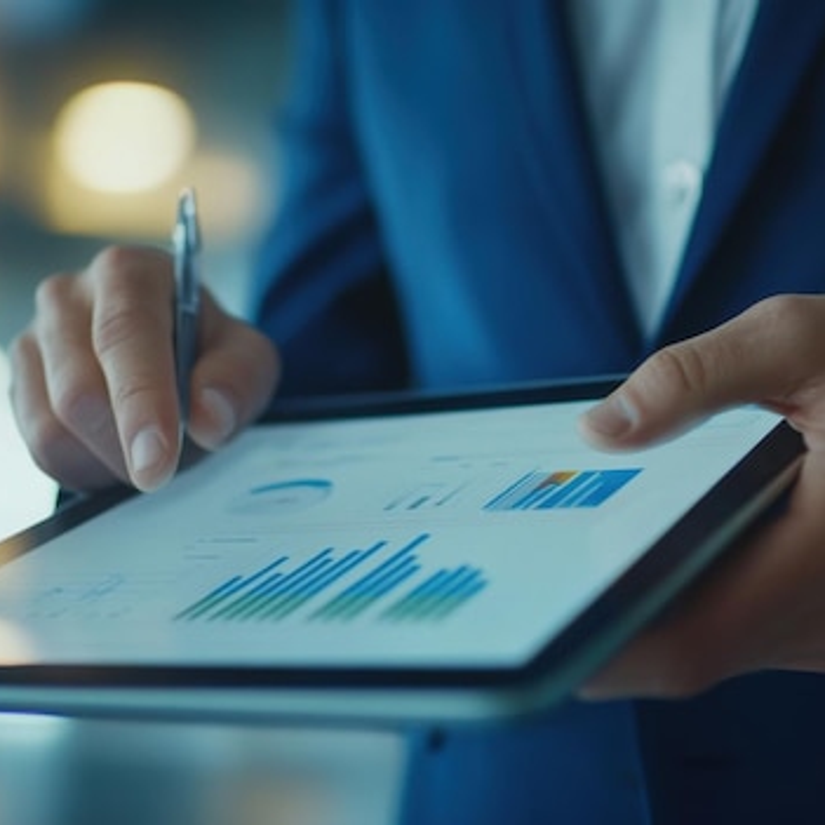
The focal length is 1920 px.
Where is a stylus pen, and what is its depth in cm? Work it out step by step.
Pixel: (186, 302)
Endpoints: (182, 440), (186, 189)
Size in pixels = sqrt((186 - 182)^2 + (440 - 189)^2) = 251 px
Physical size: about 9.7 cm
Distance = focal length * physical size / size in pixels = 1920 * 9.7 / 251 = 74.2 cm
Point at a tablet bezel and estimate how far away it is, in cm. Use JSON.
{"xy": [292, 687], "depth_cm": 50.1}
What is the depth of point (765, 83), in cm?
72.7
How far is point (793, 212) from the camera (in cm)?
72.9
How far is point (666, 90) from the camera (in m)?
0.81
